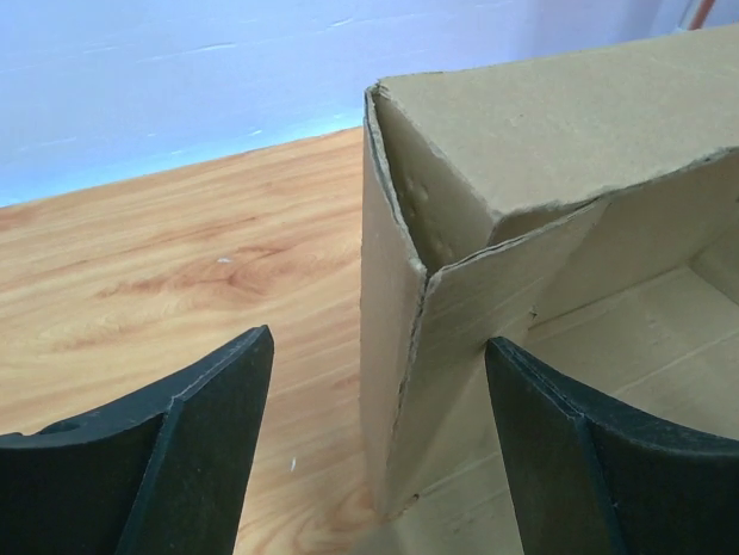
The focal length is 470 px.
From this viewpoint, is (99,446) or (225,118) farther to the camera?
(225,118)

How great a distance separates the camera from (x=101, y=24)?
0.343 metres

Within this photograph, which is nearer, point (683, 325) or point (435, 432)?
point (435, 432)

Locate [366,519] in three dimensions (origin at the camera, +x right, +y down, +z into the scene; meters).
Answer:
(-0.001, 0.116, 0.221)

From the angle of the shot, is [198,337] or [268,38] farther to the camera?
[268,38]

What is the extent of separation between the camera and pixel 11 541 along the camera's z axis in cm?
5.1

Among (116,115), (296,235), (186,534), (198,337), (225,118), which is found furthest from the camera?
(225,118)

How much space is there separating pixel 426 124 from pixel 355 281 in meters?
0.216

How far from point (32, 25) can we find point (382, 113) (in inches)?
13.38

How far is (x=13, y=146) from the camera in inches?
14.77

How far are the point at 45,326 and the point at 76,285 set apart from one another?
0.035 m

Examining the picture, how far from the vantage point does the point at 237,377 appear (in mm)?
117

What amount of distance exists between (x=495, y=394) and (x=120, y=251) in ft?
1.024

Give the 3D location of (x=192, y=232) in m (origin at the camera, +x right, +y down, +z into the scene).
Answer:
(-0.136, -0.035, 0.361)

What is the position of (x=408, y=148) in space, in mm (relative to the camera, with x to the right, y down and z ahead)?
(10, -33, 118)

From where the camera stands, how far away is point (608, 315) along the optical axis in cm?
30.3

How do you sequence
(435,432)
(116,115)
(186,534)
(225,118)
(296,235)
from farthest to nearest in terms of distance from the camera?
(225,118) > (116,115) > (296,235) > (435,432) > (186,534)

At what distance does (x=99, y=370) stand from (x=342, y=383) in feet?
0.481

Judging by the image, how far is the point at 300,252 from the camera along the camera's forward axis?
13.61 inches

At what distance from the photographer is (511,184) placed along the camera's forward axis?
0.102m

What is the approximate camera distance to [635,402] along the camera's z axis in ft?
0.853

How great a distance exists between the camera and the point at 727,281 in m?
0.312

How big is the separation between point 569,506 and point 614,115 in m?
0.102
